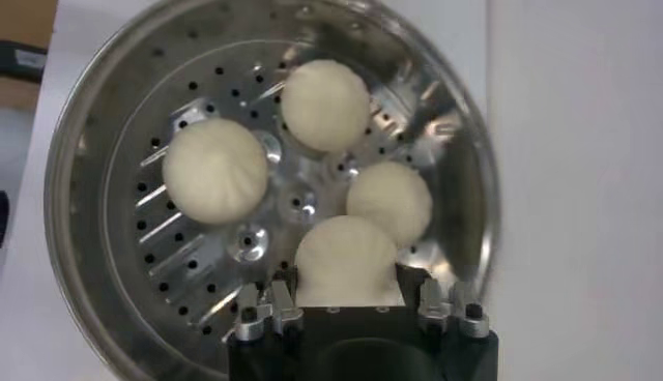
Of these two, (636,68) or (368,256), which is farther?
(636,68)

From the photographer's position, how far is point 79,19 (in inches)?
15.28

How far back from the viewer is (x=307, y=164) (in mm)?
282

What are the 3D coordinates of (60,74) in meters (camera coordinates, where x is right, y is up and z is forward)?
(-0.307, 0.132, 0.376)

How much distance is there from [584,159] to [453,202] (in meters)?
0.339

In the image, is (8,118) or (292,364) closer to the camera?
(292,364)

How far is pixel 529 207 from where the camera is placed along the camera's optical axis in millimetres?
470

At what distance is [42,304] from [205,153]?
0.946ft

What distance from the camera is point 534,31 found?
1.562 ft

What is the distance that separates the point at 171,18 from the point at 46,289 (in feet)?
1.041

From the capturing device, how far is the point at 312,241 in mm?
233

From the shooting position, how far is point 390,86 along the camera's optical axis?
0.973 ft

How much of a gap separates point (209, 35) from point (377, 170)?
6.46 inches

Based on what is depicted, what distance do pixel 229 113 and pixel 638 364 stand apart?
63.8 centimetres

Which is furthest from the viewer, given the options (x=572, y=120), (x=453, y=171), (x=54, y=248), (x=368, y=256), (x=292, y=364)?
(x=572, y=120)

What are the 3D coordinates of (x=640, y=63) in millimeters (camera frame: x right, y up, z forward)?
(445, 187, 492)

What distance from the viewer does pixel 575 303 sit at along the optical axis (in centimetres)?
46.3

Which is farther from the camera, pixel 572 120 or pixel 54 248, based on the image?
pixel 572 120

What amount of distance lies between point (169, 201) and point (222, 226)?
0.043 m

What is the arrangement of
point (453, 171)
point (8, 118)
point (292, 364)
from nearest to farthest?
point (292, 364)
point (453, 171)
point (8, 118)

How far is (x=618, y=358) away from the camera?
1.551 feet

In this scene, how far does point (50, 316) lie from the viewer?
343 millimetres

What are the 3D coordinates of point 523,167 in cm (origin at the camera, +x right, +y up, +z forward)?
(26.3, 3.5, 47.1)
